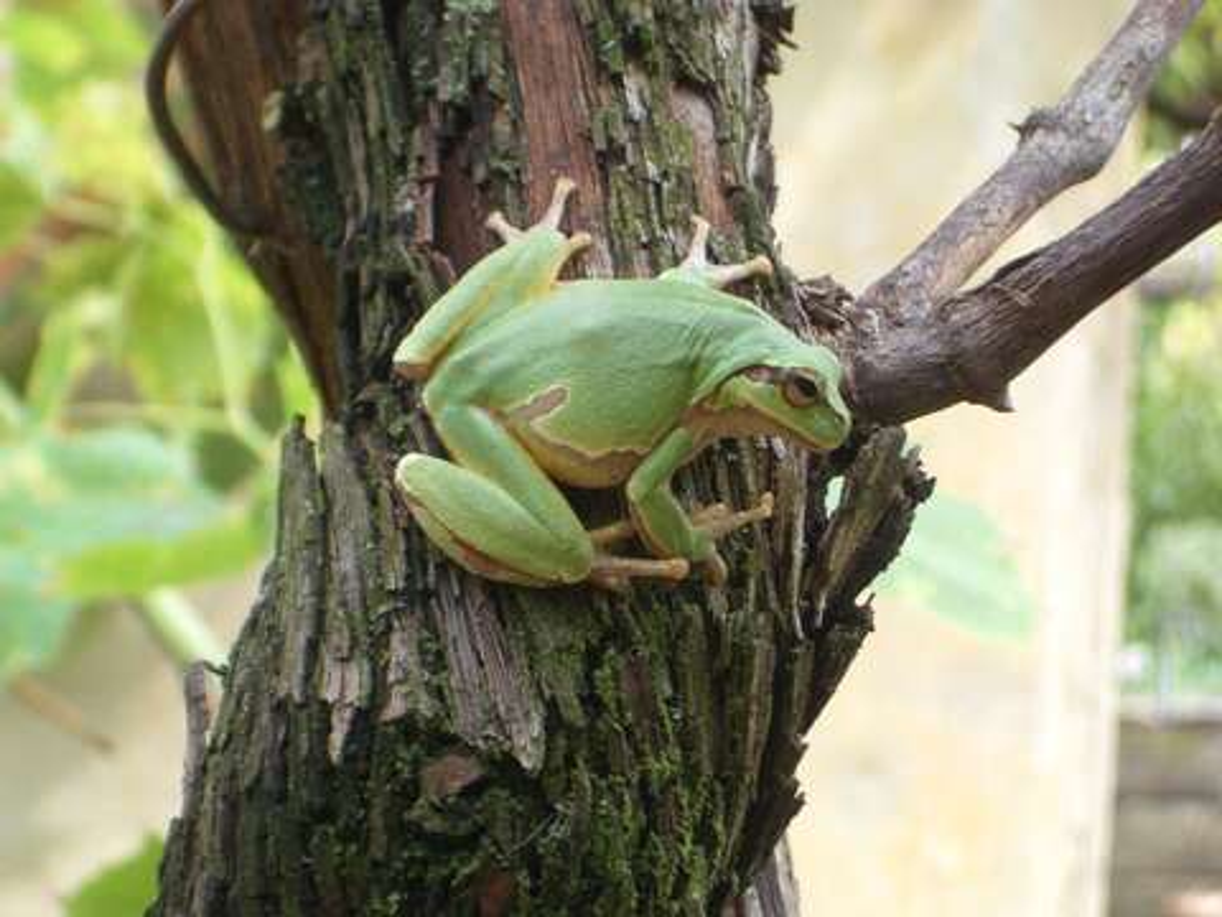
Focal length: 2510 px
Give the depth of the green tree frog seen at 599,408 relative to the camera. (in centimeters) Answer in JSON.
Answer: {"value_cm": 24}
